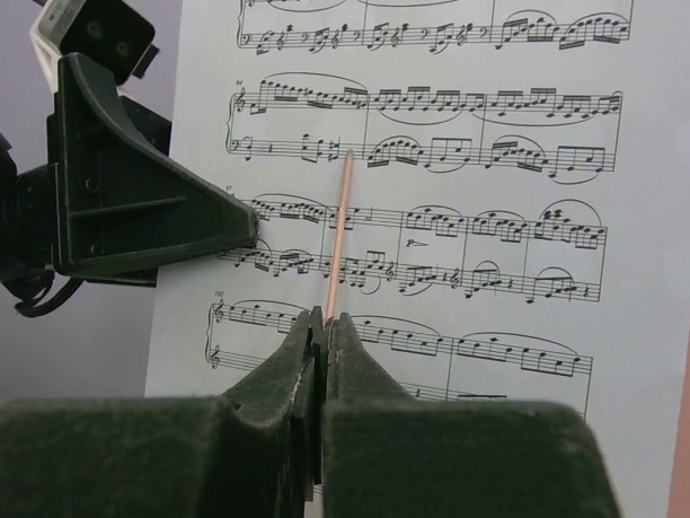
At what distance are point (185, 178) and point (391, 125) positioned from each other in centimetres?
8.7

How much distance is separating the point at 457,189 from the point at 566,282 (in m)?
0.052

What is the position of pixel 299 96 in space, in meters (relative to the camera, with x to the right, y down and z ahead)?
(-0.019, -0.067, 0.184)

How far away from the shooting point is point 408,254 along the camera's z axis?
173 mm

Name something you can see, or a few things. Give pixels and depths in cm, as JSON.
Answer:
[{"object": "page", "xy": [491, 160], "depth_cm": 16.6}]

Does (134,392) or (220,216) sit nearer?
(220,216)

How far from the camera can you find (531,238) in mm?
161

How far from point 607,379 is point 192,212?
6.64 inches

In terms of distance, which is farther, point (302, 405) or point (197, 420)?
point (302, 405)

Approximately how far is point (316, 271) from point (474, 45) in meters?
0.107

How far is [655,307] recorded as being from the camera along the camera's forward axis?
0.148 meters

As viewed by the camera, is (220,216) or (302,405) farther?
(220,216)

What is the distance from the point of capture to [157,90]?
0.489 m

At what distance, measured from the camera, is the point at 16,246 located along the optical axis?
225mm

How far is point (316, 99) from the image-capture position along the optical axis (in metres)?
0.181

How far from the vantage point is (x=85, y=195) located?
0.193m

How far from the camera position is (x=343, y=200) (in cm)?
17.7

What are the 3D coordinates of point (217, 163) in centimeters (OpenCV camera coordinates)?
(-5.6, -4.2, 19.5)
